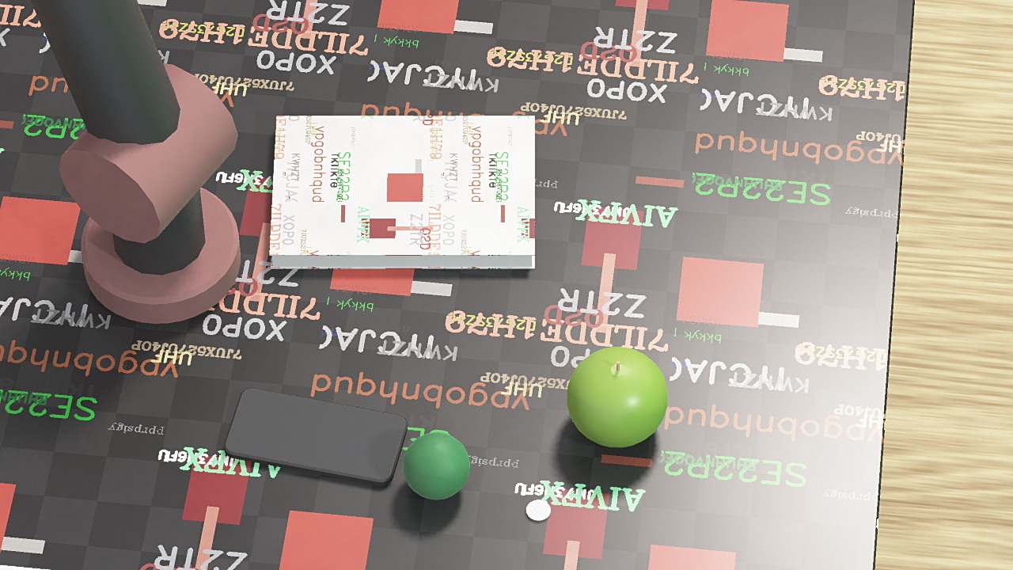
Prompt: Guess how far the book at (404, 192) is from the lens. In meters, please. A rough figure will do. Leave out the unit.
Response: 3.3

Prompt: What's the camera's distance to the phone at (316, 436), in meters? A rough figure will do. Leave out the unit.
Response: 3.2

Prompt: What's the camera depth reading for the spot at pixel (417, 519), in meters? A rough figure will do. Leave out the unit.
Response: 3.1

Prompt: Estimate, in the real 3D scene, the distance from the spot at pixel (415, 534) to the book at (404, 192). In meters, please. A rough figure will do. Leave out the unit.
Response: 0.3

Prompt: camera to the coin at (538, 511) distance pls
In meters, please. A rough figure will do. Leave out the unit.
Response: 3.1

